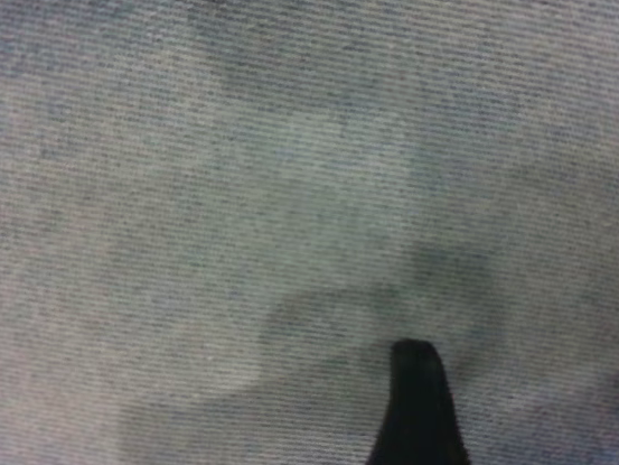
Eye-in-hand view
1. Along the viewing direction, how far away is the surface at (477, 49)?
About 4.7 inches.
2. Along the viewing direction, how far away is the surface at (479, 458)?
About 5.2 inches.
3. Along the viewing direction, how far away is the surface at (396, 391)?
About 4.2 inches.
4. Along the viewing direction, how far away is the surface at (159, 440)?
About 5.2 inches.
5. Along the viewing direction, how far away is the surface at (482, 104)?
About 4.7 inches.
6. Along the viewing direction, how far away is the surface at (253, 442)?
About 5.2 inches.
